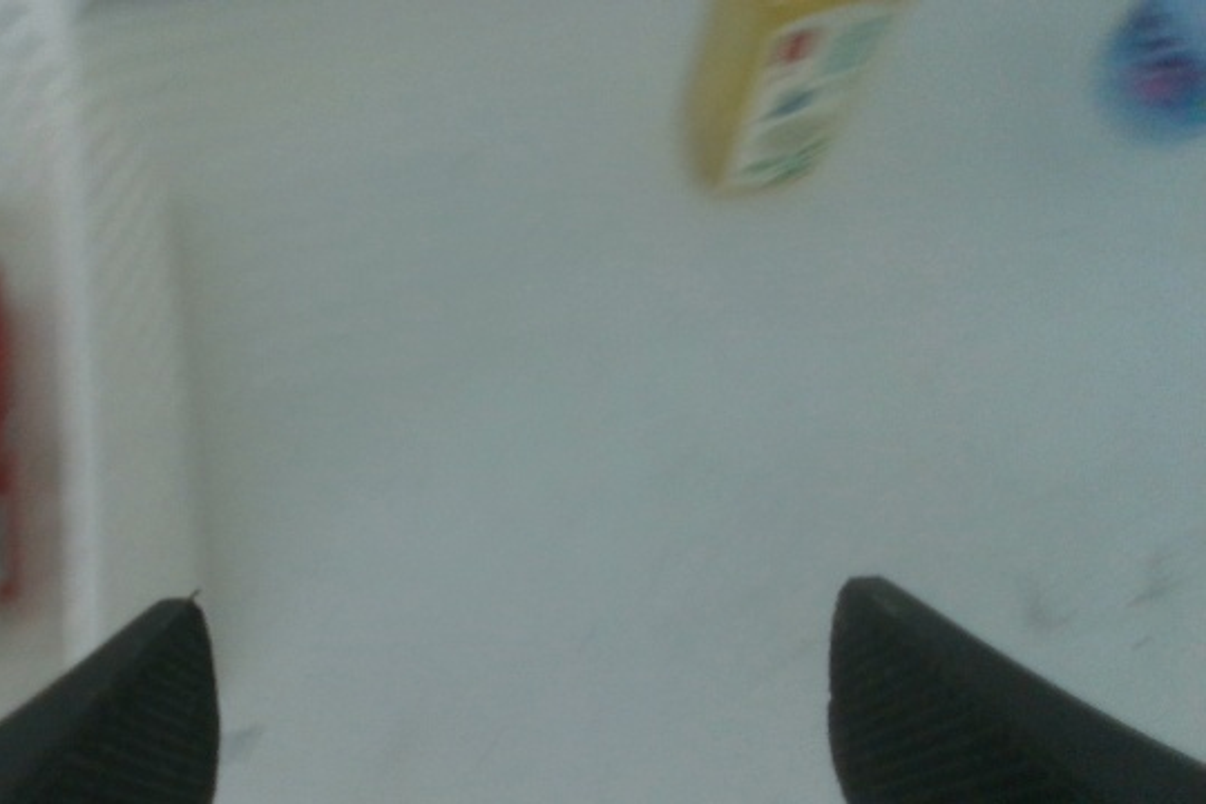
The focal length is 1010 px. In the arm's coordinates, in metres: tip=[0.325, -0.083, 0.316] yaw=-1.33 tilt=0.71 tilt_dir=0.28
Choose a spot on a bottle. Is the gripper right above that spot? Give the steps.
Bottle: at (791, 48)
Spot straight below the gripper: (551, 720)
Offset right in the image ≈ 0.098 m
Offset up in the image ≈ 0.219 m
Image right, in the arm's axes = (cos(yaw), sin(yaw)) = (cos(-1.33), sin(-1.33)) = (0.238, -0.971)
Image up, in the arm's axes = (-sin(yaw), cos(yaw)) = (0.971, 0.238)
Move = offset right × image right + offset up × image up = 0.098 × (0.238, -0.971) + 0.219 × (0.971, 0.238) = (0.236, -0.043) m
Goal = tip + move = (0.325, -0.083) + (0.236, -0.043) = (0.561, -0.126) m
Length of the move = √(0.236² + (-0.043)²) = 0.240 m
Lined up (within 0.02 m)? 0.240 ≥ 0.02, so no
